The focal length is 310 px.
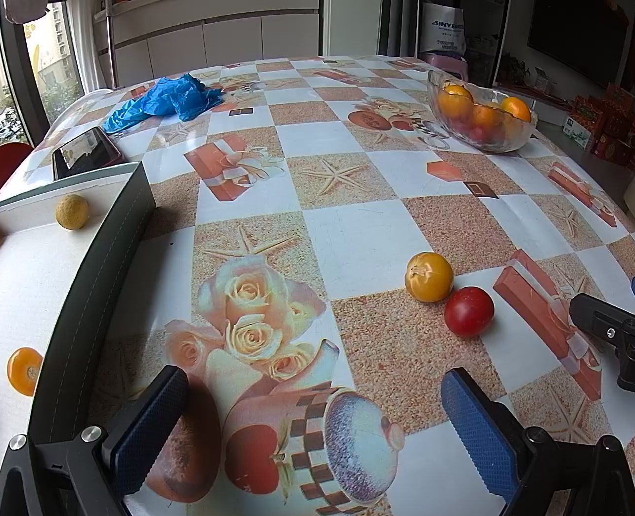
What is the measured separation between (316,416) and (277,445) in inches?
0.71

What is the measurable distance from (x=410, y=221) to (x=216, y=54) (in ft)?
5.071

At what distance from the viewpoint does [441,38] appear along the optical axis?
48.89 inches

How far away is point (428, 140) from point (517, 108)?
11.5 centimetres

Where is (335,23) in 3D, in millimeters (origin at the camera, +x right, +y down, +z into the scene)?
(87, -1125, 1142)

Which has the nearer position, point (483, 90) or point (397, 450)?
point (397, 450)

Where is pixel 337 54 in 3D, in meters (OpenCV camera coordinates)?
(0.099, -1.008, 1.263)

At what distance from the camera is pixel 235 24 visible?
1.124 meters

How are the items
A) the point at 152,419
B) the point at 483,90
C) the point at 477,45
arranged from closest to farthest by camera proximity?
the point at 152,419
the point at 483,90
the point at 477,45

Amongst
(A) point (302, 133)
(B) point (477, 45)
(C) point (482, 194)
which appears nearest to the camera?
(C) point (482, 194)

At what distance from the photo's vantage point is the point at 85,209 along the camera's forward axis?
0.165 meters

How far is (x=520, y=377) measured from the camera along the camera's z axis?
0.353 feet

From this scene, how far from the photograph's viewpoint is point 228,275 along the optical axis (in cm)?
14.4

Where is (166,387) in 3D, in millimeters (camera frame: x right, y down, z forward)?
(-51, 43, 87)

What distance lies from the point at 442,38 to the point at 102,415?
1.876 m

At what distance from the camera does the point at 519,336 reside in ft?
0.402

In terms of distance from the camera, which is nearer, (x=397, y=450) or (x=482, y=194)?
(x=397, y=450)

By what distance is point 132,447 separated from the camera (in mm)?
59

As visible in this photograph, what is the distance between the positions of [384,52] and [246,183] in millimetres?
1524

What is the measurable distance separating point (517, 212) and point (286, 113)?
23.2 cm

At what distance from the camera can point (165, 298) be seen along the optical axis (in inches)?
5.28

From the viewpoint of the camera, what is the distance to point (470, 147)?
0.862 feet

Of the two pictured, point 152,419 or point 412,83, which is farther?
point 412,83
